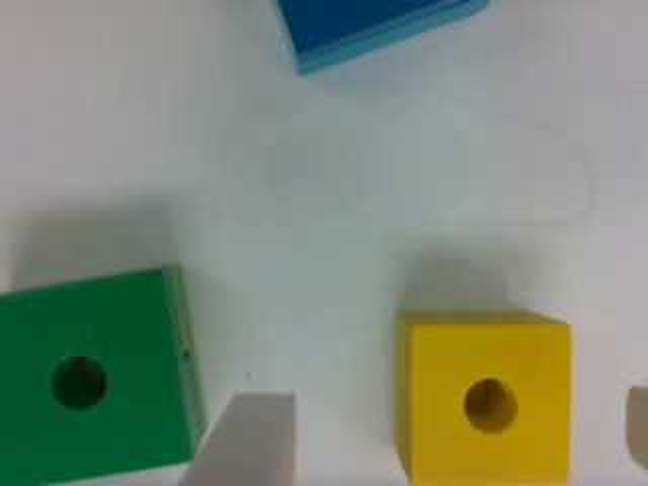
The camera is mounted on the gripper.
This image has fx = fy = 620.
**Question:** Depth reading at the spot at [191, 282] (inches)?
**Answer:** 8.6

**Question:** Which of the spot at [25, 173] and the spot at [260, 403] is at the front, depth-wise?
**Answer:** spot at [260, 403]

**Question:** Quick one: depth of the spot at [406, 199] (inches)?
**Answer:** 8.6

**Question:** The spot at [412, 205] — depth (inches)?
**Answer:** 8.6

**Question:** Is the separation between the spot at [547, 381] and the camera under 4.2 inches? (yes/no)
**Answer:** No.

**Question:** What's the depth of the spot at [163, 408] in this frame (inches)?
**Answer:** 7.5

